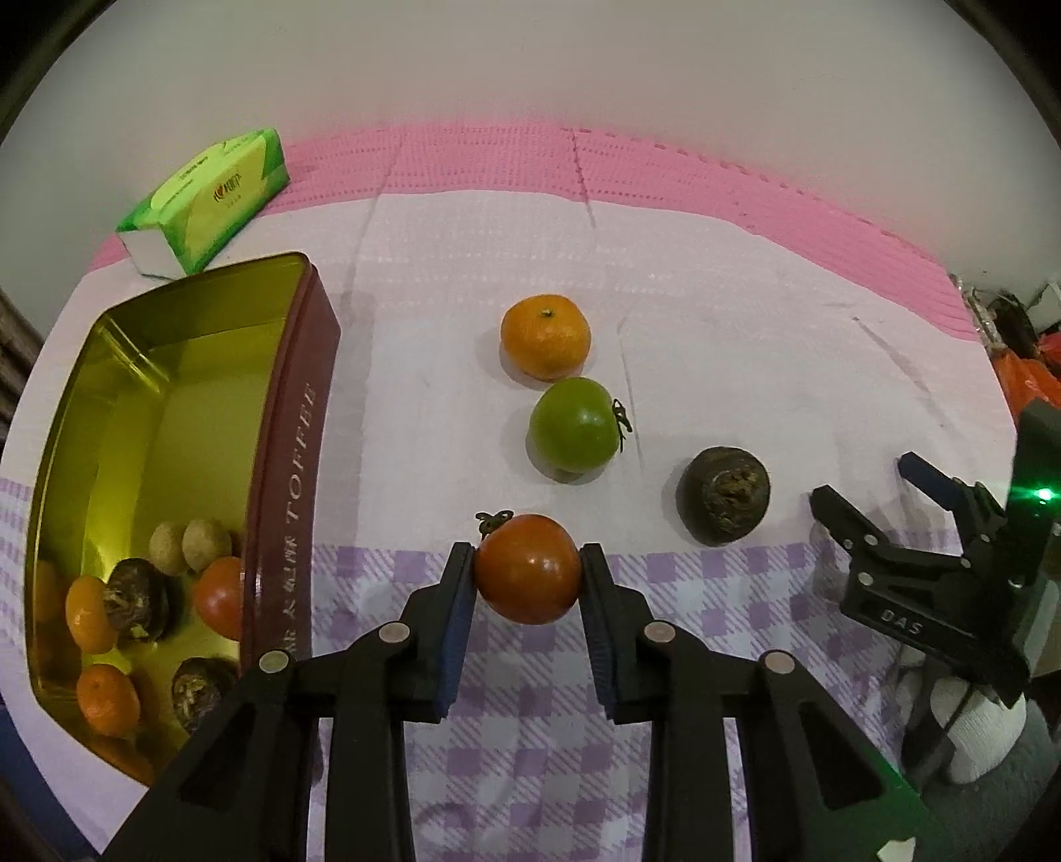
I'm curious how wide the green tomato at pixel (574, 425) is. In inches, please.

About 1.5in

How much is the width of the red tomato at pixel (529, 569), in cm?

About 2.9cm

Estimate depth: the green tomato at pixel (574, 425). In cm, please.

About 15.2cm

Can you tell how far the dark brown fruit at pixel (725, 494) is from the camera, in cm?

About 15.3cm

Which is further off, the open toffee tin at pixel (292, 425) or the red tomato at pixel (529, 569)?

The open toffee tin

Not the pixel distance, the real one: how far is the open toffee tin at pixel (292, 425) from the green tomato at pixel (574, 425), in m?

About 0.109m

